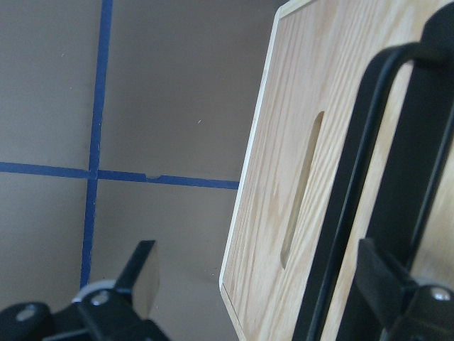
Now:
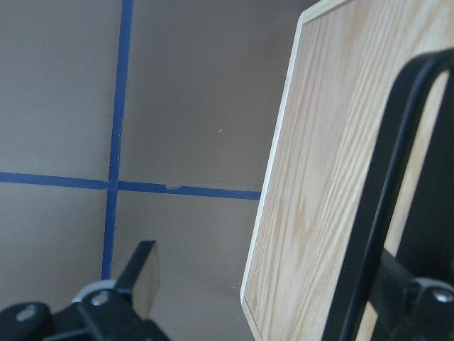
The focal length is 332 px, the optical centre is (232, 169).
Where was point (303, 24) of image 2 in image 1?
[280, 19]
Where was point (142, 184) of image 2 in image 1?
[122, 173]
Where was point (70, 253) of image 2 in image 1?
[50, 242]
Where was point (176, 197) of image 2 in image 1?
[156, 186]
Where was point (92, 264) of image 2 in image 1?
[72, 252]
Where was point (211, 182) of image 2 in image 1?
[190, 172]
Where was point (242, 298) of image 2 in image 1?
[221, 284]
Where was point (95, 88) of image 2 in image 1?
[75, 78]
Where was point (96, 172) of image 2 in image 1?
[76, 161]
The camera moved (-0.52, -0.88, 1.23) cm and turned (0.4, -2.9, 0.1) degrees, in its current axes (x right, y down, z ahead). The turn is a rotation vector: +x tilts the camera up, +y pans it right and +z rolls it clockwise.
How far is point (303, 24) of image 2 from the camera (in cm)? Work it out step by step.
Match in image 1: (280, 19)
Lens distortion: small
Corrected for the turn = (280, 19) rotated by (-0.4, 2.9, -0.1) degrees = (297, 20)
Disparity in x = 297 - 303 = -6 px, too small to triangulate
Depth by eye ≈ 33.7 cm
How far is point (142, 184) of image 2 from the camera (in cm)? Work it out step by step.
Match in image 1: (122, 173)
Lens distortion: small
Corrected for the turn = (122, 173) rotated by (-0.4, 2.9, -0.1) degrees = (140, 175)
Disparity in y = 175 - 184 = -9 px, too small to triangulate
Depth by eye ≈ 35.5 cm
